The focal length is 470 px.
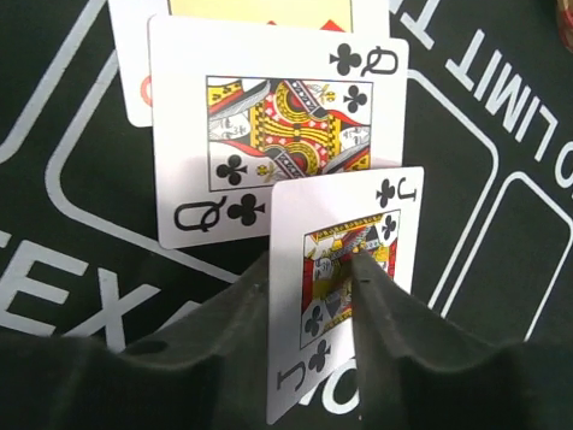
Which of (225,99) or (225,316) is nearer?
(225,316)

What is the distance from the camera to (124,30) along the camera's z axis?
0.389 feet

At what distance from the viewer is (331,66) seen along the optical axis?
148 mm

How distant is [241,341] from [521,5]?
0.181 m

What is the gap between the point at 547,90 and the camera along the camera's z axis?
0.202 meters

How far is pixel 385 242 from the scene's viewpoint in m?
0.161

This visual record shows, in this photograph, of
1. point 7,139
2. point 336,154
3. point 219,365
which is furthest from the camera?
point 336,154

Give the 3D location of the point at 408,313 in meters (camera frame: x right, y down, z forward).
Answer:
(0.024, 0.019, 0.092)

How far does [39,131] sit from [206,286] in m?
0.061

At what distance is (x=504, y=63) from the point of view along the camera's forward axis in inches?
7.29

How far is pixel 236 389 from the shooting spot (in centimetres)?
7.3

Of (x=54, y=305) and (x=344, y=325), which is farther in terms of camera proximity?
(x=344, y=325)

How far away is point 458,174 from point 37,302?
0.151 m

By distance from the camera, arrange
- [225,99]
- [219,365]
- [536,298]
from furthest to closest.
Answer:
[536,298], [225,99], [219,365]

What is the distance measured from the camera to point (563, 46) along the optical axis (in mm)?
201

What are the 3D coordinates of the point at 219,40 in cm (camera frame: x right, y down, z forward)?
(-1.8, -4.8, 13.0)

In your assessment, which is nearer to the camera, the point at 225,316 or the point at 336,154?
the point at 225,316

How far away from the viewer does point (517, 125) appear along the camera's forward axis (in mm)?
197

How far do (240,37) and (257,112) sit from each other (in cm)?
2.1

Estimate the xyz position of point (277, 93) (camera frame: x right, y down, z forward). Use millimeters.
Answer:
(-3, -37, 141)

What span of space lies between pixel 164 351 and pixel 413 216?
12.1 centimetres

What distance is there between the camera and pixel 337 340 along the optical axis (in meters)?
0.151

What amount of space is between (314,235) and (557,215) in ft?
0.519
